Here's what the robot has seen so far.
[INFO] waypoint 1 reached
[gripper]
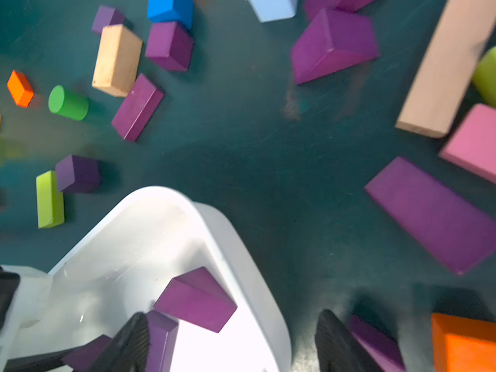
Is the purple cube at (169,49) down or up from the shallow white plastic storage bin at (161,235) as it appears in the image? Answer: Up
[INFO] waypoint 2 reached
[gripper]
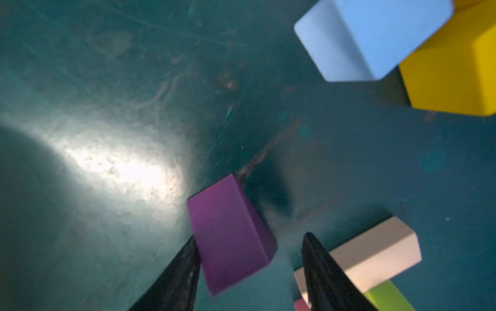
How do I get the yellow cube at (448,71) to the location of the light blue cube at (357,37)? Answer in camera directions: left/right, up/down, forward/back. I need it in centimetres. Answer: Left by 4.9 centimetres, up by 0.2 centimetres, back by 1.8 centimetres
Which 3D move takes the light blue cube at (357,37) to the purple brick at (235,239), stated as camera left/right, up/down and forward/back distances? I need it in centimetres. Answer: Left by 3.8 centimetres, down by 7.0 centimetres, forward by 2.7 centimetres
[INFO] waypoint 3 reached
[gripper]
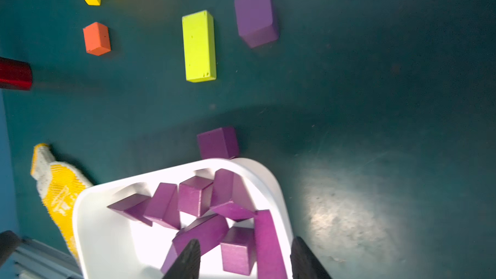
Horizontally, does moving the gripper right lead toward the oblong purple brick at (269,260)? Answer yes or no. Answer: Yes
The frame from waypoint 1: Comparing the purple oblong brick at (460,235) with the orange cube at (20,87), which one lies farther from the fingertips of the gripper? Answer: The orange cube
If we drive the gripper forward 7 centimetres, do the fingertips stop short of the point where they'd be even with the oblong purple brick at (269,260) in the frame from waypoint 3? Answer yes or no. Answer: No
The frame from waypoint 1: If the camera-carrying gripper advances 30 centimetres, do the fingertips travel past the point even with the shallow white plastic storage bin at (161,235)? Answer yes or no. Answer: Yes
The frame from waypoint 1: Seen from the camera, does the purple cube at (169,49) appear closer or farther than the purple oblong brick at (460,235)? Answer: Farther
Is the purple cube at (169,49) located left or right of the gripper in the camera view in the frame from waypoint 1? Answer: Left
